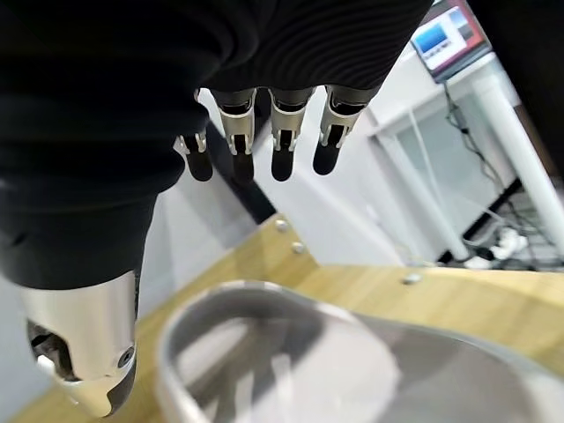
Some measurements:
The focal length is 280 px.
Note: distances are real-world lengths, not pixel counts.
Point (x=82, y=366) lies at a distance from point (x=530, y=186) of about 126 centimeters.
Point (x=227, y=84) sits 8 centimeters from the camera.
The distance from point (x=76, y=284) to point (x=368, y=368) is 12 centimeters.
